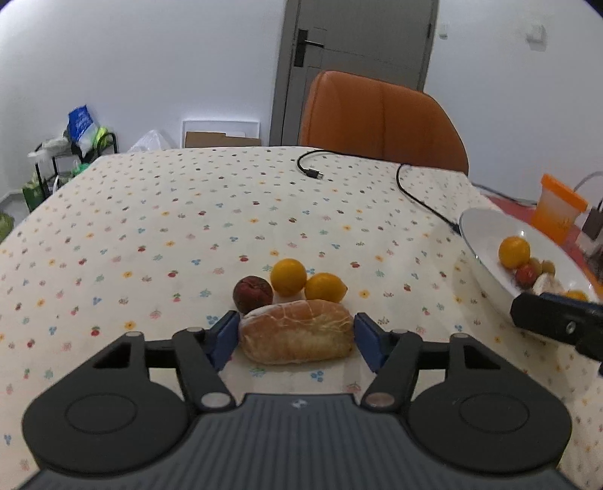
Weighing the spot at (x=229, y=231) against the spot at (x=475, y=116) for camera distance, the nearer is the spot at (x=229, y=231).
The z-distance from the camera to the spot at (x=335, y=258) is 0.23 meters.
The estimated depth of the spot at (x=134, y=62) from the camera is 1.13 meters.
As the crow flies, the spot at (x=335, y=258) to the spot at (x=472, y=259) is 0.12 meters.
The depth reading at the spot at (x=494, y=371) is 0.06 meters.
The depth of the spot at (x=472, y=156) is 1.07 meters.
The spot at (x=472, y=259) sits 0.20 meters from the camera.
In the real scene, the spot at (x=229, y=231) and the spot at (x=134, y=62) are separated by 1.65 meters, point to point.
